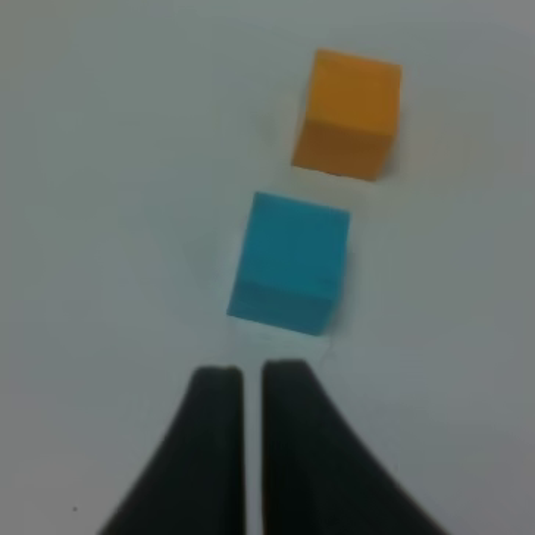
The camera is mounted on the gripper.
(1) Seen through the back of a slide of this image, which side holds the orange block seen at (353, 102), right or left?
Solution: Left
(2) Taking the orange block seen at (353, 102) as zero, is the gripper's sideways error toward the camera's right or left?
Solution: Left
